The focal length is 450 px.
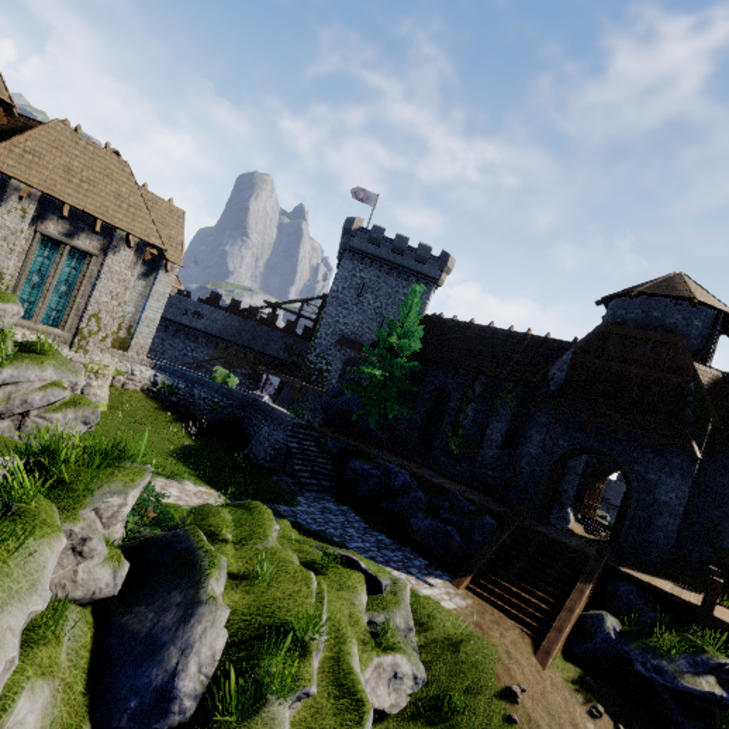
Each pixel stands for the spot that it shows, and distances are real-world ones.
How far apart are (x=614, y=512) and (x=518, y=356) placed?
1436 inches

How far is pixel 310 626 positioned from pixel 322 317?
38.1 metres

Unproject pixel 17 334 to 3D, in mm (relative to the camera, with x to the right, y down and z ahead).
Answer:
(-13565, -1180, 17655)

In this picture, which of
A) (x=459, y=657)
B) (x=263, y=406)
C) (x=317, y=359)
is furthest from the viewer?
(x=317, y=359)

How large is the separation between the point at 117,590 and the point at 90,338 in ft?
51.4

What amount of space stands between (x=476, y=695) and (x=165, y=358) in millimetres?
41785

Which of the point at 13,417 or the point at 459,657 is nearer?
the point at 459,657

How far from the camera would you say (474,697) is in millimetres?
10295

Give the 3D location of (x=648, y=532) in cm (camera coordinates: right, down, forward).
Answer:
(1069, 635, 1693)

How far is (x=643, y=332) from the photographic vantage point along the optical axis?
18687mm

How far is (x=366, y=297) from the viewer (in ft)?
149

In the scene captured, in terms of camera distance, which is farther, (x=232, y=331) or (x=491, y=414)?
(x=232, y=331)

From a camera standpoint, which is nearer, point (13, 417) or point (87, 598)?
point (87, 598)

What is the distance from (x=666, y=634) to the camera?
12644 mm

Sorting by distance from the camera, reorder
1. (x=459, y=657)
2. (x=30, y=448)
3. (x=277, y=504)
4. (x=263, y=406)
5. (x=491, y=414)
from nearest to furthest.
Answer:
(x=30, y=448), (x=459, y=657), (x=277, y=504), (x=263, y=406), (x=491, y=414)

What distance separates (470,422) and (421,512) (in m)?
9.24

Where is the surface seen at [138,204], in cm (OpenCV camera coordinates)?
(-1027, -726, 2052)

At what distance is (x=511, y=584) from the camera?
1521cm

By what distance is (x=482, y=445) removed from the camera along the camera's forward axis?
24.5 metres

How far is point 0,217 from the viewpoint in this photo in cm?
1654

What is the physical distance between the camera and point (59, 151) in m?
18.2

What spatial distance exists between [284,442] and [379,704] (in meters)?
12.8

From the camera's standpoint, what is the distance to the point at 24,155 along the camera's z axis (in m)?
16.9
